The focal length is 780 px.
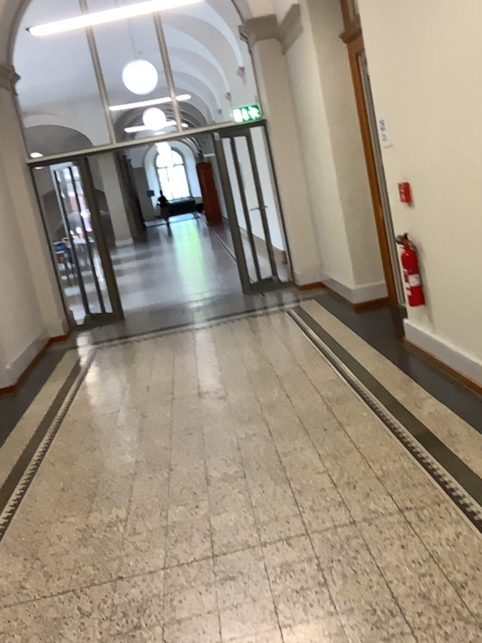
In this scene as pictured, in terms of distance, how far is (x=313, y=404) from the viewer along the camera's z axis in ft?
16.3

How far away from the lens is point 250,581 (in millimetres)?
2984

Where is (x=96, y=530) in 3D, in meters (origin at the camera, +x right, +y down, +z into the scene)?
(-0.68, 0.98, 3.74)

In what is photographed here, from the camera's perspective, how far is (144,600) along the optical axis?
119 inches

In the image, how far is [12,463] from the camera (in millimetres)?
4939

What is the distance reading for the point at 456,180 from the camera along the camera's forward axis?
427cm

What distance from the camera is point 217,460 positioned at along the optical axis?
4332 mm

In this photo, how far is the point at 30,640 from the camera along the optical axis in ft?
9.53

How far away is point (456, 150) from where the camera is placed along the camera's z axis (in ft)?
13.7

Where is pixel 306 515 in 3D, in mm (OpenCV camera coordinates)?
(287, 848, 3443)

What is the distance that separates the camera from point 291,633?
8.54 feet

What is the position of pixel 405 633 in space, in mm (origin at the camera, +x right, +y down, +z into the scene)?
(520, 982, 2475)
